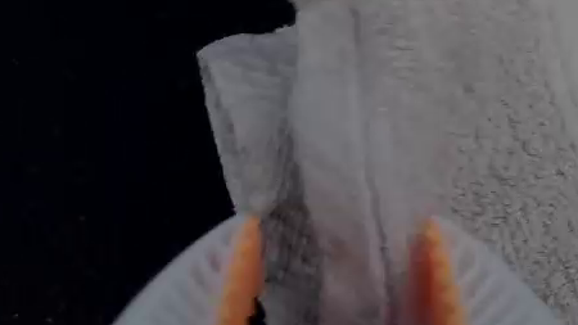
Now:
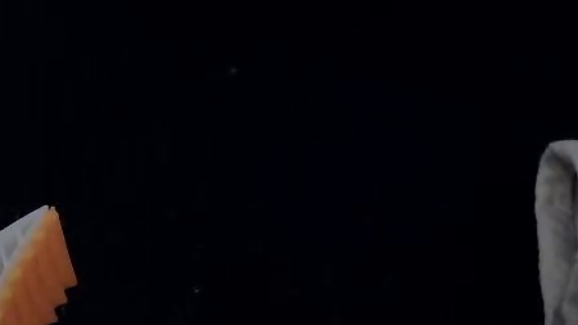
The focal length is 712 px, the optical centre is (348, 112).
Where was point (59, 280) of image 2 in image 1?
on the gripper
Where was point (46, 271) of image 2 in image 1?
on the gripper
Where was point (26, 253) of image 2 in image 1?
on the gripper
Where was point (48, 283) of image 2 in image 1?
on the gripper
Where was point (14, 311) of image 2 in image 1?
on the gripper
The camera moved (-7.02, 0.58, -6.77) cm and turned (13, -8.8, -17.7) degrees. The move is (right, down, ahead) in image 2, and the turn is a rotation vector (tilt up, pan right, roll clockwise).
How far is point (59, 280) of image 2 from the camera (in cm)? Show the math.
In image 1: it moves with the camera, so can't triangulate
Estimated depth ≈ 11.4 cm
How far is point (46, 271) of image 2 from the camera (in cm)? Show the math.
In image 1: it moves with the camera, so can't triangulate
Estimated depth ≈ 10.9 cm
